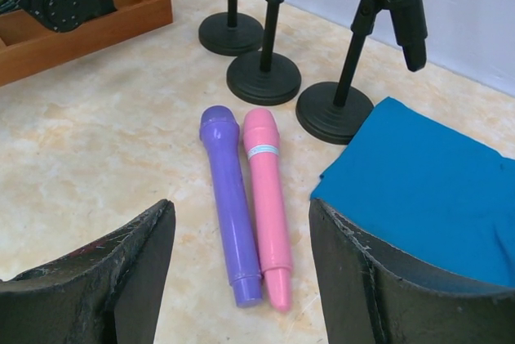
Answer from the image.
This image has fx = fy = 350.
For the tall pink plastic microphone at (x=262, y=136), the width is one inch.
In terms of distance to the camera, between the blue cloth and the stand at (x=230, y=32) the larger belongs to the stand.
The blue cloth at (x=456, y=203) lies at a distance from the purple microphone at (x=219, y=134) of about eleven inches.
The distance between the lens and the purple microphone at (x=219, y=134) is sixteen inches.
